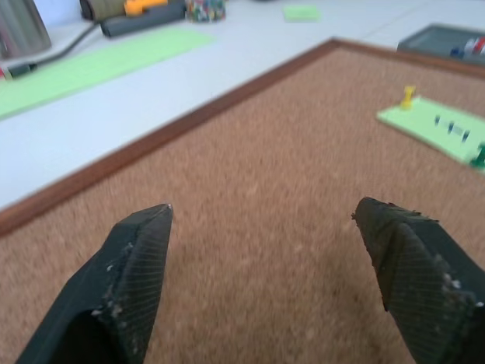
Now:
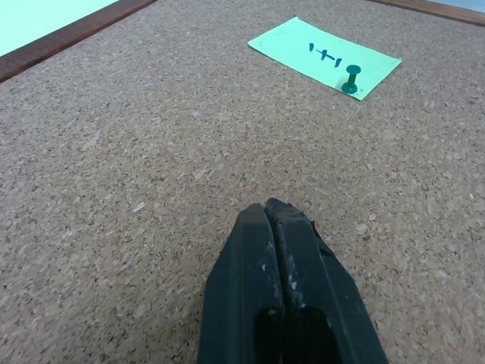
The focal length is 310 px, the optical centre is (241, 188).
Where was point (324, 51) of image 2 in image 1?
[450, 126]
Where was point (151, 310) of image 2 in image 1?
[318, 336]
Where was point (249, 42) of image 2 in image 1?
[374, 115]
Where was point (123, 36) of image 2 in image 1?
[265, 104]
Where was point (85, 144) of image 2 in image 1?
[247, 191]
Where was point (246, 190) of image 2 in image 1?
hidden
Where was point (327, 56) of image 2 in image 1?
[453, 130]
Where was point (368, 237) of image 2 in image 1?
out of view
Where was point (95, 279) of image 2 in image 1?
[270, 303]
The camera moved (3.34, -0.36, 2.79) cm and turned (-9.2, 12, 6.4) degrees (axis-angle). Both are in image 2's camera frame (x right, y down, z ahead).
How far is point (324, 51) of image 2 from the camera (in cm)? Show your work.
Same point in image 1: (450, 126)
Lens distortion: small
With the camera's turn undone = (450, 126) rotated by (9.2, -12, -6.4) degrees = (364, 63)
Parallax in x = 364 − 324 = 40 px
Pixels from centre = 364 − 241 = 123 px
Depth = (focal length × move right − pixels from centre × move ahead) / parallax = (310 × 3.34 − 123 × 2.79) / 40 = (1035.4 − 343.17) / 40 = 692.23 / 40 = 17.3 cm
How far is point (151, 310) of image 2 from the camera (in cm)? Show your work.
Same point in image 1: (318, 336)
Lens distortion: small
With the camera's turn undone = (318, 336) rotated by (9.2, -12, -6.4) degrees = (261, 270)
Parallax in x = 261 − 151 = 110 px
Pixels from centre = 261 − 241 = 20 px
Depth = (focal length × move right − pixels from centre × move ahead) / parallax = (310 × 3.34 − 20 × 2.79) / 110 = (1035.4 − 55.8) / 110 = 979.6 / 110 = 8.9 cm
